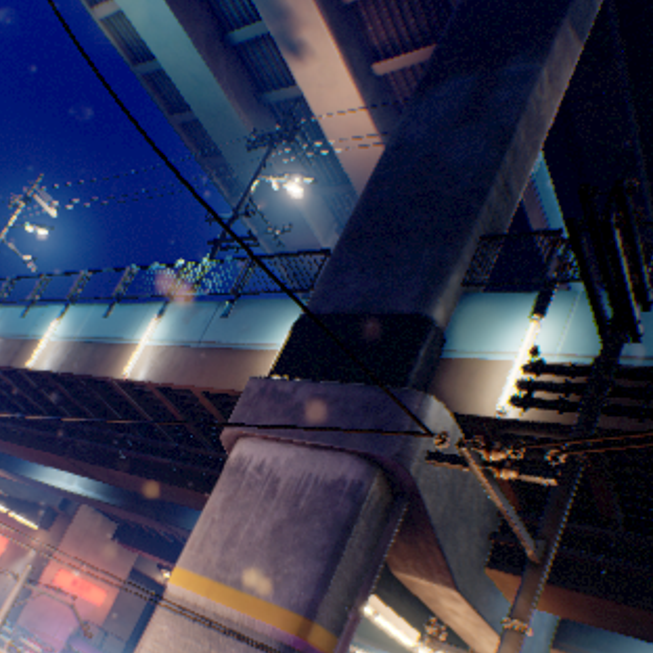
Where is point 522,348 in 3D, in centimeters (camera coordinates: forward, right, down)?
(1189, 315, 52)

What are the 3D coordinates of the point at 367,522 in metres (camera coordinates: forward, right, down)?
(10.81, 0.65, 3.27)

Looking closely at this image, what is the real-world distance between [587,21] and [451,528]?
12.1 meters

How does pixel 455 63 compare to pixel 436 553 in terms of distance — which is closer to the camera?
pixel 436 553

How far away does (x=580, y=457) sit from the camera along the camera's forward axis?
278 inches

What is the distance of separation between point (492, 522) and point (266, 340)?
6195 millimetres

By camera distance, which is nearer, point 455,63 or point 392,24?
point 455,63

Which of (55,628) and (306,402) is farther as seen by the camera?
(55,628)

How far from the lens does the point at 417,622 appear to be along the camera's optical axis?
14.3m

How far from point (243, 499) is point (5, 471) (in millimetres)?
28775

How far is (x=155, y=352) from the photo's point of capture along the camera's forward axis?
17366mm

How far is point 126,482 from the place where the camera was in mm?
21740

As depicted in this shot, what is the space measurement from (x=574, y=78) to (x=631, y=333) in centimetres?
1700

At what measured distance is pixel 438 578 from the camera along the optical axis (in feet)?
40.9

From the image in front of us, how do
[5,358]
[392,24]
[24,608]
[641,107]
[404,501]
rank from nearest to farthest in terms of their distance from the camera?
[404,501]
[5,358]
[641,107]
[392,24]
[24,608]

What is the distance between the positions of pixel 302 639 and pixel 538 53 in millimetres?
12808

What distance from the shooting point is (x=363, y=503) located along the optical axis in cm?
1076

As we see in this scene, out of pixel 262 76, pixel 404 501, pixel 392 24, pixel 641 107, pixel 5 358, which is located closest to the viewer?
pixel 404 501

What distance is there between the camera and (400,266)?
1378 centimetres

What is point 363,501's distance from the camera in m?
10.8

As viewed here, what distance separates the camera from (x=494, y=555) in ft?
44.0

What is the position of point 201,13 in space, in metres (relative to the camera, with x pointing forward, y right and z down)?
(27.08, -4.88, -11.17)

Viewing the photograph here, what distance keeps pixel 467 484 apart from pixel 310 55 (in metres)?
17.7
